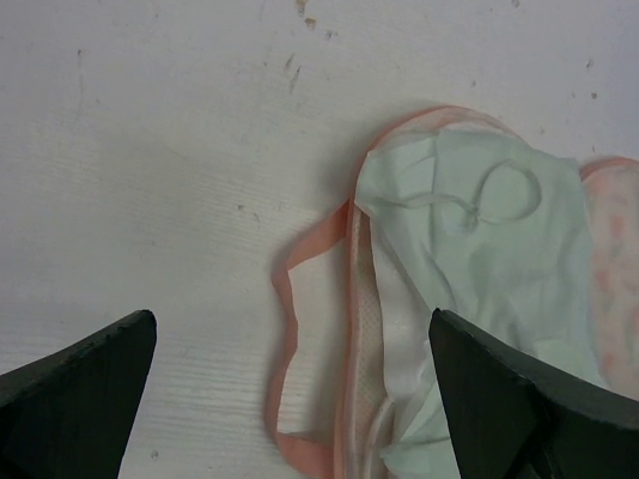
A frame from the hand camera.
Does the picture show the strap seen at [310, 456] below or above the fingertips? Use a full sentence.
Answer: In the picture, the strap seen at [310, 456] is below the fingertips.
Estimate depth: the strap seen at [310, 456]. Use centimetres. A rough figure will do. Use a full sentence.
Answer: From the lens, the strap seen at [310, 456] is about 30cm away.
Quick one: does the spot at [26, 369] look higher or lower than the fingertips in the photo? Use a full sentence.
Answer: The spot at [26, 369] is lower in the photo.
